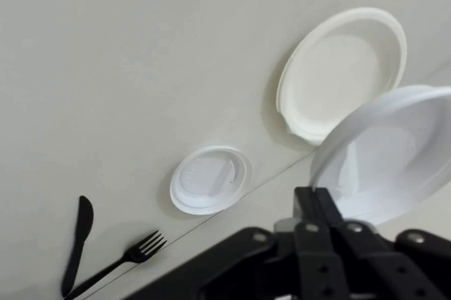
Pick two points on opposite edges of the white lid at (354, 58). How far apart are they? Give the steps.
Actual size ≈ 14.8 cm
Endpoints: (281, 113), (400, 24)
Apparent size = √((400 − 281)² + (113 − 24)²) = 149 px
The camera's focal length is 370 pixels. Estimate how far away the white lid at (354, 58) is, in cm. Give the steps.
Distance = focal length × actual size ÷ apparent size = 370 × 14.8 ÷ 149 = 36.8 cm
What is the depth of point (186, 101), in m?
0.343
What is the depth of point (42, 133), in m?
0.312
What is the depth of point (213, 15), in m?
0.300
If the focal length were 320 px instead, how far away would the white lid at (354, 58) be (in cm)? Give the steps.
Distance = focal length × actual size ÷ apparent size = 320 × 14.8 ÷ 149 = 31.8 cm
